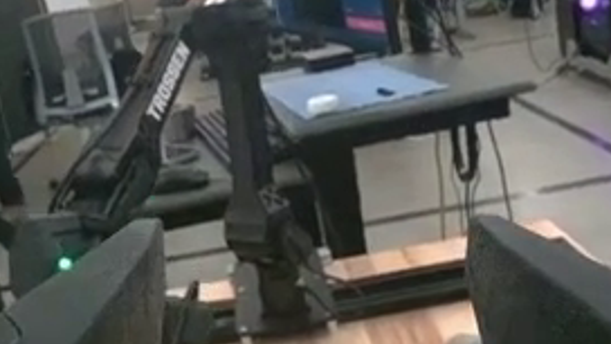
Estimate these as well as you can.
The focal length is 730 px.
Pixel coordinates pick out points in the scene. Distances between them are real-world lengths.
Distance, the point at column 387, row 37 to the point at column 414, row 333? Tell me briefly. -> Straight line: 0.50 m.
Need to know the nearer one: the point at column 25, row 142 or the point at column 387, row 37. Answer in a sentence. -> That would be the point at column 387, row 37.
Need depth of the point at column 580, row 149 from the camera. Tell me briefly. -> Roughly 3.91 m.
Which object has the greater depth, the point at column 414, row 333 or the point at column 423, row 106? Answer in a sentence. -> The point at column 423, row 106 is further away.
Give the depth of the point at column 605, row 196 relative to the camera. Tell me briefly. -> 3.36 m, roughly.
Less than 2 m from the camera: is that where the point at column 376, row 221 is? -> no
